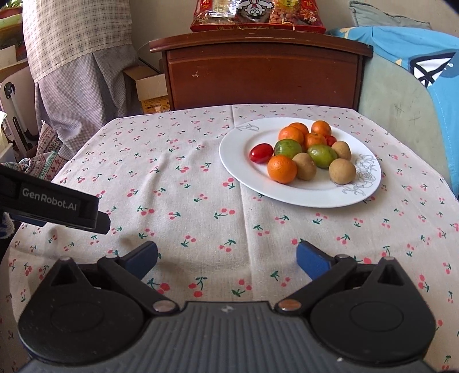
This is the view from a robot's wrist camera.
Let's figure out how wide the orange at pixel x=281, y=167 is. Measure in centimeters.
About 3 cm.
Guess how far the small red tomato at pixel x=262, y=153 is from the lens. Measure in centimeters.
Looks like 23 cm.
